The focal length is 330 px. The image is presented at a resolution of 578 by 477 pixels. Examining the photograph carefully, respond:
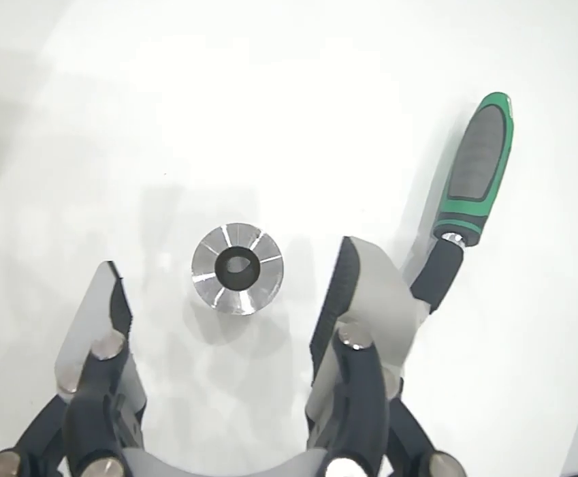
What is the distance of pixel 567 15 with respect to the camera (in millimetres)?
228

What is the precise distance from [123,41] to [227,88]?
0.240ft

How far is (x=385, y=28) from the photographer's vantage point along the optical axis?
0.208 m

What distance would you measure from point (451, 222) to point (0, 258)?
247 millimetres

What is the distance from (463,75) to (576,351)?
0.577ft

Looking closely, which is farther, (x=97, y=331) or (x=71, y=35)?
(x=71, y=35)

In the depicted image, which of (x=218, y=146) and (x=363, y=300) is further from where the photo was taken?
(x=218, y=146)

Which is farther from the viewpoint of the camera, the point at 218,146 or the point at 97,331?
the point at 218,146

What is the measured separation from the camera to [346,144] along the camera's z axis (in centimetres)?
19.7

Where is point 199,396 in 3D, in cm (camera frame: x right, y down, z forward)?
(-4.9, 8.6, 17.1)

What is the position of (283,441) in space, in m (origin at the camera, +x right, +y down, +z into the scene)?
(-0.004, 0.109, 0.174)

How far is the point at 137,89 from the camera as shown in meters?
0.185

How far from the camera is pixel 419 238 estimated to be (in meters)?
0.197

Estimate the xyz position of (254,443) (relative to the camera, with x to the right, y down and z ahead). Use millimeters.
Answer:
(-19, 110, 172)

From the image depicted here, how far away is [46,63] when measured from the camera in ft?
0.588

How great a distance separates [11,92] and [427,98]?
0.836 feet

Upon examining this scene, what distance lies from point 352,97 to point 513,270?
137mm

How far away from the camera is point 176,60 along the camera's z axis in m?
0.190

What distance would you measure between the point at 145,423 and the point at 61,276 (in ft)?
0.308

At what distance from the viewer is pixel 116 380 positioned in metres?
0.073

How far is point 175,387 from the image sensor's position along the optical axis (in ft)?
0.557
